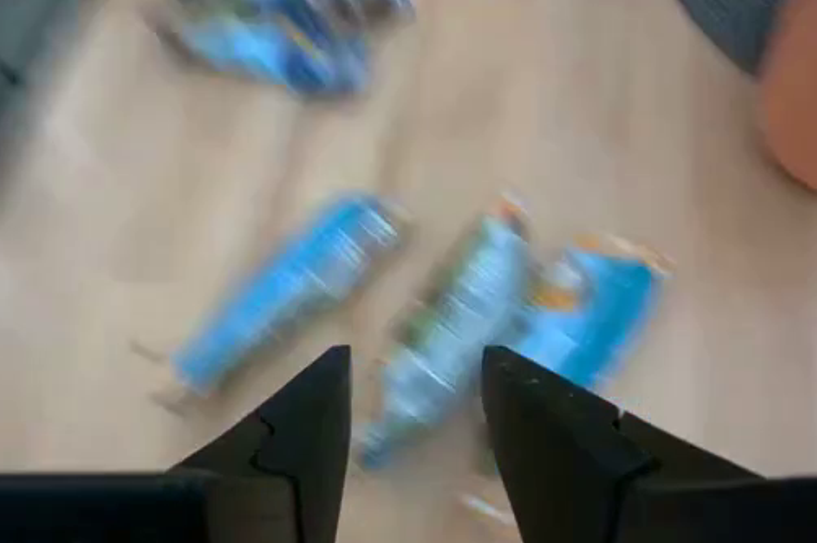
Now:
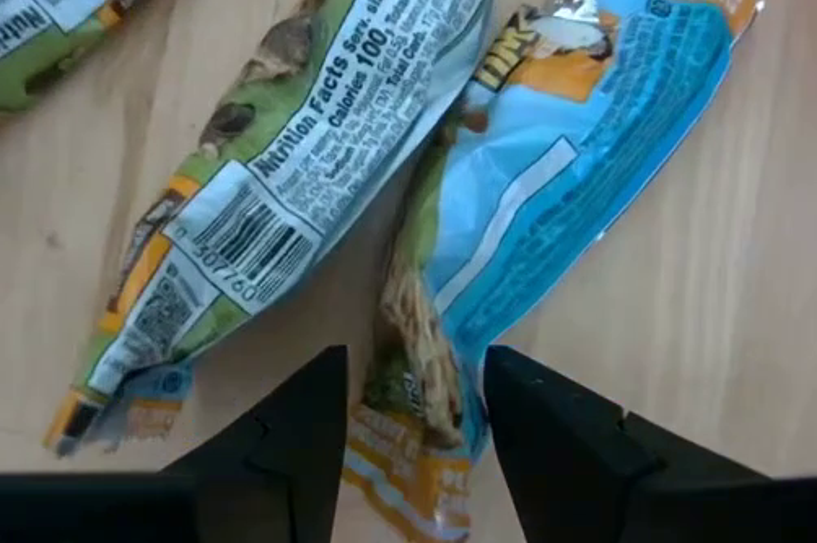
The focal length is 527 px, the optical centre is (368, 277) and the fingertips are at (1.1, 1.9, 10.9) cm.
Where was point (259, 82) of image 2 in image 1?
[413, 311]
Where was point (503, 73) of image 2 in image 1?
[533, 303]
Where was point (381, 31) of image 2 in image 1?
[467, 289]
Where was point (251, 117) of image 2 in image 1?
[413, 329]
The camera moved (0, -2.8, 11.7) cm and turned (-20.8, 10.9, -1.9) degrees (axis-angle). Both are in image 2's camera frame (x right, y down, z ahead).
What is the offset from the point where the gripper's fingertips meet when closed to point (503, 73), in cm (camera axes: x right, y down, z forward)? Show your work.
Match in image 1: (533, 303)
Lens distortion: small
Corrected for the turn = (533, 303) rotated by (20.8, -10.9, 1.9) degrees = (434, 112)
Parallax in x = 434 − 503 = -69 px
Pixels from centre = 434 − 368 = 66 px
Depth = (focal length × move right − pixels from centre × move ahead) / parallax = (527 × 0 − 66 × 11.7) / (-69) = (0 − 772.2) / (-69) = -772.2 / (-69) = 11.2 cm
Right of the camera = (x − centre x) × depth / focal length = (503 − 368) × 11.2 / 527 = 2.9 cm
Down from the camera = (y − centre y) × depth / focal length = (73 − 277) × 11.2 / 527 = -4.3 cm
From the fingertips = (right, down, depth) − fingertips = (2.9, -4.3, 11.2) − (1.1, 1.9, 10.9) = (1.8, -6.2, 0.3) cm
If I closed now, would that point be between the fingertips? no
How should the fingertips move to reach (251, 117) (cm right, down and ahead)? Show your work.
Match in image 1: (413, 329)
Lens distortion: small
Corrected for the turn = (413, 329) rotated by (20.8, -10.9, 1.9) degrees = (313, 133)
Parallax in x = 313 − 251 = 62 px
Pixels from centre = 313 − 368 = -55 px
Depth = (focal length × move right − pixels from centre × move ahead) / parallax = (527 × 0 − (-55) × 11.7) / 62 = (0 − (-643.5)) / 62 = 643.5 / 62 = 10.4 cm
Right of the camera = (x − centre x) × depth / focal length = (251 − 368) × 10.4 / 527 = -2.3 cm
Down from the camera = (y − centre y) × depth / focal length = (117 − 277) × 10.4 / 527 = -3.2 cm
From the fingertips = (right, down, depth) − fingertips = (-2.3, -3.2, 10.4) − (1.1, 1.9, 10.9) = (-3.4, -5.1, -0.5) cm
If I closed now, would that point be between the fingertips? no
